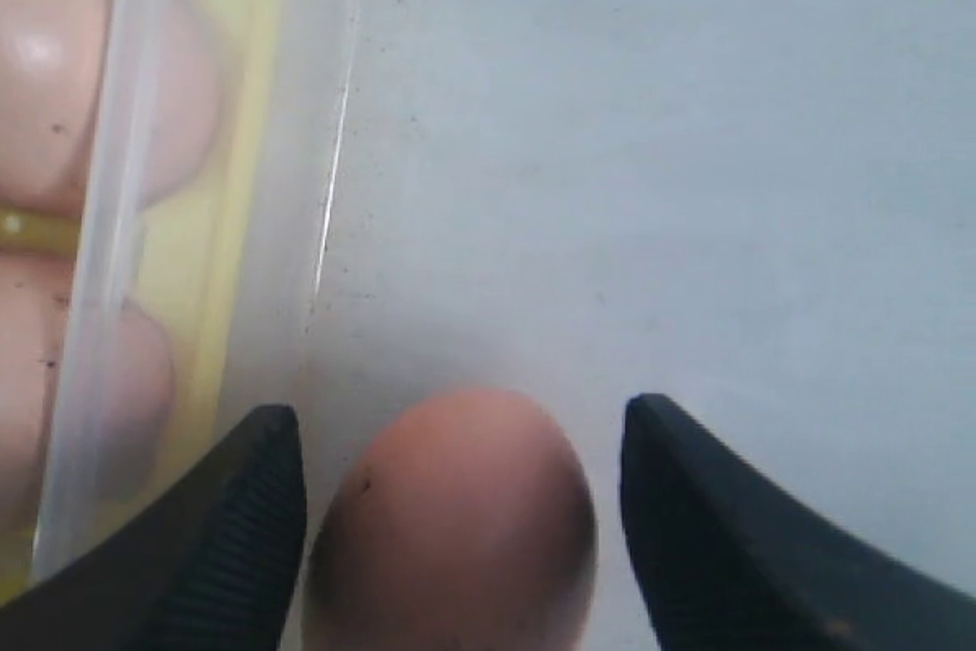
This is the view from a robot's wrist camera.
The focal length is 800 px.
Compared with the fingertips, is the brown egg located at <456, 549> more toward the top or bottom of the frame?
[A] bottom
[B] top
A
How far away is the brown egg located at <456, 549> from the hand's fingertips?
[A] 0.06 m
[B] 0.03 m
B
